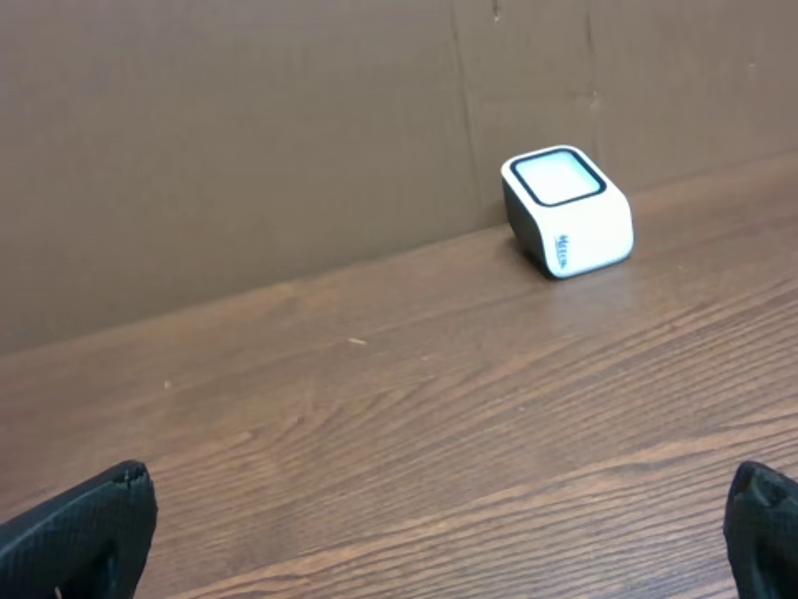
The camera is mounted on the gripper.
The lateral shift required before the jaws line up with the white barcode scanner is 0.120m to the right.
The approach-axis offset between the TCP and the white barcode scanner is 0.409m.
